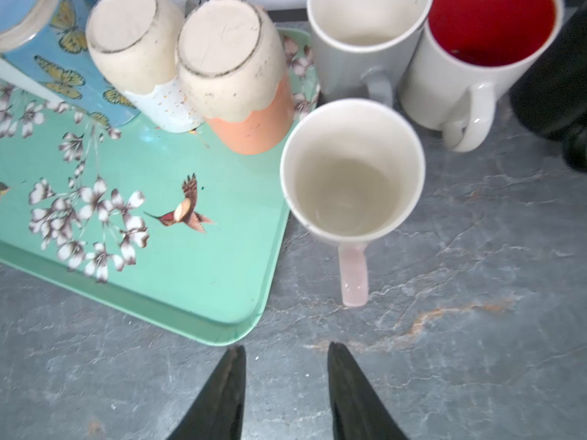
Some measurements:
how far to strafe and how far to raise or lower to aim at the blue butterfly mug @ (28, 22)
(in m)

Move 0.204 meters to the left and 0.124 meters up.

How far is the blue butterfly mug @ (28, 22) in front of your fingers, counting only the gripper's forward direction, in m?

Approx. 0.174 meters.

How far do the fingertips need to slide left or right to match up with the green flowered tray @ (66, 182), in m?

0.266 meters to the left to line up with the green flowered tray @ (66, 182).

